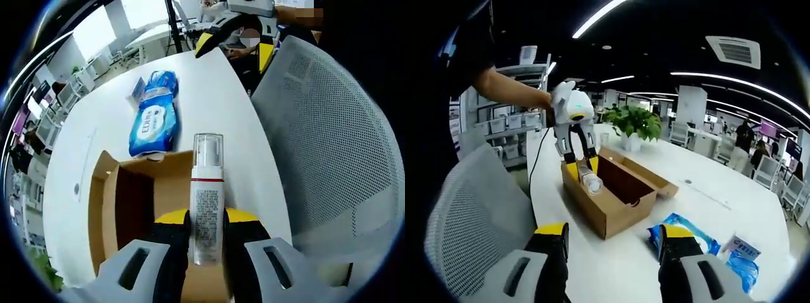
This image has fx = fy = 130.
1. Please tell me the depth of the white office table at pixel column 614, row 265 as seen from the camera. No need to be exact.
Estimated at 8 inches.
2. which is nearer, the spot at column 559, row 222 or the open shoe box at pixel column 614, row 189
the spot at column 559, row 222
3. Estimate the distance between the camera and the spot at column 606, row 213. No need to be exact.
Depth: 9 inches.
4. Are the camera and the spot at column 588, row 91 less than 100 inches apart? (Y/N)
N.
5. How far does the spot at column 583, row 242 lie from the point of view of this shot? No need to be exact.
The camera is 10 inches from the spot at column 583, row 242.
